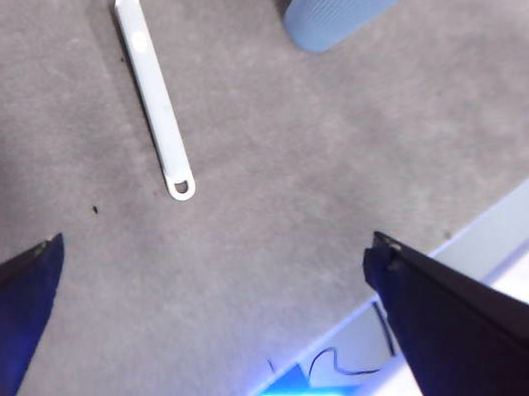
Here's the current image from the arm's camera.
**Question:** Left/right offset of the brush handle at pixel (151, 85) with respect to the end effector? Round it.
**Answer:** Around 5 centimeters left.

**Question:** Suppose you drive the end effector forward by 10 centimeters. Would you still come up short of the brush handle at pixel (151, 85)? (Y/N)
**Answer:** Y

